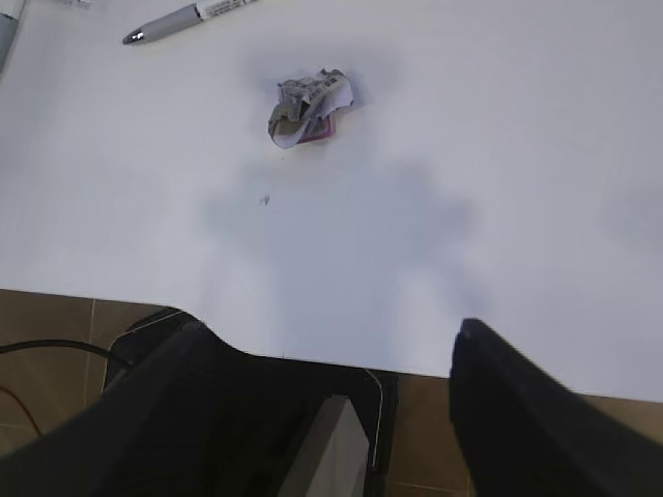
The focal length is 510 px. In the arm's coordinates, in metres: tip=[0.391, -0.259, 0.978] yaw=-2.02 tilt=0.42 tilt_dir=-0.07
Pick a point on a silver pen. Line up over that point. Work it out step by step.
Silver pen: at (162, 30)
Spot straight below the gripper: (374, 258)
Offset right in the picture ≈ -0.140 m
Offset up in the picture ≈ 0.147 m
Picture right, in the arm's axes = (cos(yaw), sin(yaw)) = (cos(-2.02), sin(-2.02)) = (-0.434, -0.901)
Picture up, in the arm's axes = (-sin(yaw), cos(yaw)) = (0.901, -0.434)
Move = offset right × picture right + offset up × picture up = -0.140 × (-0.434, -0.901) + 0.147 × (0.901, -0.434) = (0.193, 0.062) m
Target = tip + move = (0.391, -0.259) + (0.193, 0.062) = (0.584, -0.197) m
Distance to move = √(0.193² + 0.062²) = 0.203 m
Already lined up (within 0.02 m)? 0.203 ≥ 0.02, so no
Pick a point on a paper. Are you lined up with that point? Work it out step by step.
Paper: at (303, 118)
Spot straight below the gripper: (374, 258)
Offset right in the picture ≈ -0.041 m
Offset up in the picture ≈ 0.083 m
Picture right, in the arm's axes = (cos(yaw), sin(yaw)) = (cos(-2.02), sin(-2.02)) = (-0.434, -0.901)
Picture up, in the arm's axes = (-sin(yaw), cos(yaw)) = (0.901, -0.434)
Move = offset right × picture right + offset up × picture up = -0.041 × (-0.434, -0.901) + 0.083 × (0.901, -0.434) = (0.093, 0.001) m
Target = tip + move = (0.391, -0.259) + (0.093, 0.001) = (0.484, -0.258) m
Distance to move = √(0.093² + 0.001²) = 0.093 m
Lined up (within 0.02 m)? 0.093 ≥ 0.02, so no
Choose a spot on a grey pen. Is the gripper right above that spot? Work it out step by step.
Grey pen: at (10, 25)
Spot straight below the gripper: (374, 258)
Offset right in the picture ≈ -0.250 m
Offset up in the picture ≈ 0.156 m
Picture right, in the arm's axes = (cos(yaw), sin(yaw)) = (cos(-2.02), sin(-2.02)) = (-0.434, -0.901)
Picture up, in the arm's axes = (-sin(yaw), cos(yaw)) = (0.901, -0.434)
Move = offset right × picture right + offset up × picture up = -0.250 × (-0.434, -0.901) + 0.156 × (0.901, -0.434) = (0.249, 0.158) m
Target = tip + move = (0.391, -0.259) + (0.249, 0.158) = (0.640, -0.101) m
Distance to move = √(0.249² + 0.158²) = 0.295 m
Lined up (within 0.02 m)? 0.295 ≥ 0.02, so no
